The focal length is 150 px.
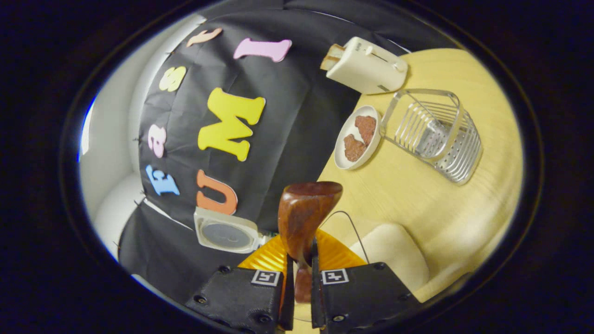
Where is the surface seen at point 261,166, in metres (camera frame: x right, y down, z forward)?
(-0.190, -0.016, 0.737)

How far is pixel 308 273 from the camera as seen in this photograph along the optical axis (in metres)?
0.09

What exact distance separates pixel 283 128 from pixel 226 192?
0.53m

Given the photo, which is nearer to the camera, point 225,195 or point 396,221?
point 396,221

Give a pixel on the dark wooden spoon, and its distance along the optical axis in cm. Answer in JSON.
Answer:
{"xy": [307, 210], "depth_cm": 7.5}

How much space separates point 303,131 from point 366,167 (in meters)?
0.41

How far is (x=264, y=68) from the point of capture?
53.0 centimetres

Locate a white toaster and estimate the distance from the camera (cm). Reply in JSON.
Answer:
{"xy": [367, 64], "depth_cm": 21.1}

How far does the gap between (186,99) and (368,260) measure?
104.5 cm

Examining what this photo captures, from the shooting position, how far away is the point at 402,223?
0.18 m

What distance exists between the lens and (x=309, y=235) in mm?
84

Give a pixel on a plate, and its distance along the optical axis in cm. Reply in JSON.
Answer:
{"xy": [341, 152], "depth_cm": 46.1}

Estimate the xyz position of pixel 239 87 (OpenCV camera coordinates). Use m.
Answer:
(-0.286, -0.442, 0.571)

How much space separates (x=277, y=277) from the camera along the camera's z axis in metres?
0.06

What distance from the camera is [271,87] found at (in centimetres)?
57.6

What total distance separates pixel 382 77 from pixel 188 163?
100.5 cm

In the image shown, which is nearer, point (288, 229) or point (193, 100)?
point (288, 229)

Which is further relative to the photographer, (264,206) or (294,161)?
(264,206)

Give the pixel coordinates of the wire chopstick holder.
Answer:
(434, 132)

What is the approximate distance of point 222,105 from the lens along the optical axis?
0.60m

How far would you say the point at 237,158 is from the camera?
721mm

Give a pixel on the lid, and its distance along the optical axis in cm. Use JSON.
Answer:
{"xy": [226, 235], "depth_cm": 44.0}
